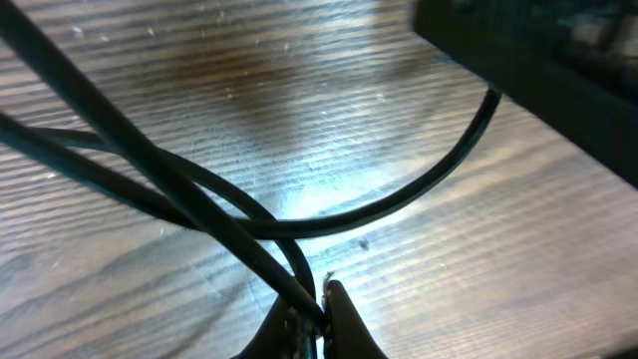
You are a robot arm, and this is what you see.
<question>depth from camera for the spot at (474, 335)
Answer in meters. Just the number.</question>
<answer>0.203</answer>
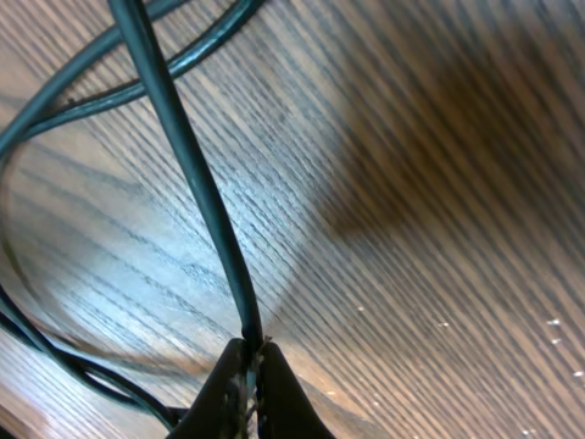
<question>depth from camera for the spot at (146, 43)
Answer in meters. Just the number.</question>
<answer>0.075</answer>
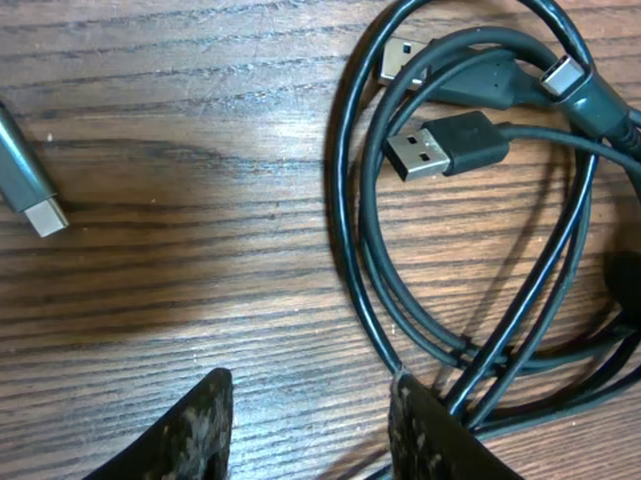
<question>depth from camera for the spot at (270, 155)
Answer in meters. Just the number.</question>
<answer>0.114</answer>
